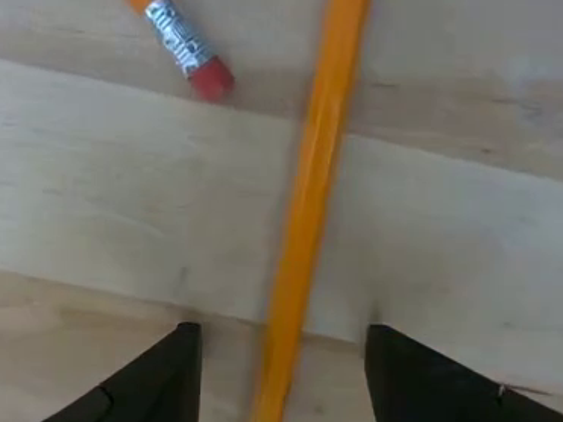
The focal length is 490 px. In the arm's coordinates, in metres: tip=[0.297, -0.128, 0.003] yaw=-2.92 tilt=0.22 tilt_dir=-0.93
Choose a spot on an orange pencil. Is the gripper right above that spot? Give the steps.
Orange pencil: pixel (346, 12)
Spot straight below the gripper: (286, 344)
Gap right in the picture ≈ 0.011 m
Gap up in the picture ≈ 0.068 m
Picture right, in the arm's axes = (cos(yaw), sin(yaw)) = (cos(-2.92), sin(-2.92)) = (-0.976, -0.220)
Picture up, in the arm's axes = (-sin(yaw), cos(yaw)) = (0.220, -0.976)
Move = gap right * picture right + gap up * picture up = 0.011 * (-0.976, -0.220) + 0.068 * (0.220, -0.976) = (0.004, -0.069) m
New position = tip + move = (0.297, -0.128) + (0.004, -0.069) = (0.301, -0.197) m
Distance to move = sqrt(0.004^2 + (-0.069)^2) = 0.069 m
Lined up (within 0.02 m)? 0.069 >= 0.02, so no
